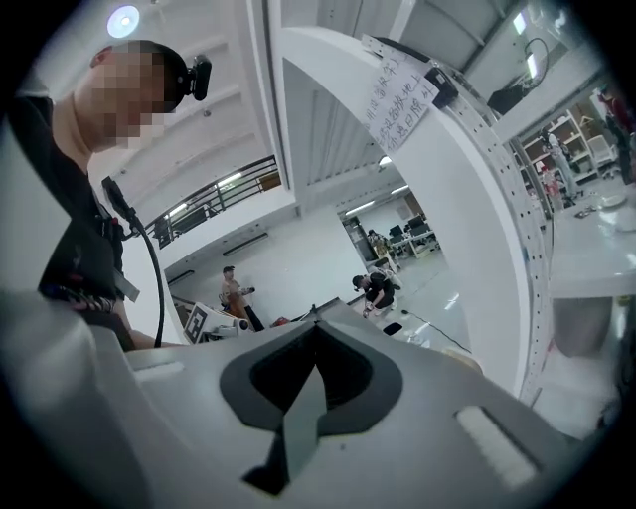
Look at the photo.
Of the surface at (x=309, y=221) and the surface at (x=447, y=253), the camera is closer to the surface at (x=447, y=253).
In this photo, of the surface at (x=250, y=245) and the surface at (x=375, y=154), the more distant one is the surface at (x=250, y=245).
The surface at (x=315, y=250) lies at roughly 12.6 feet from the camera.
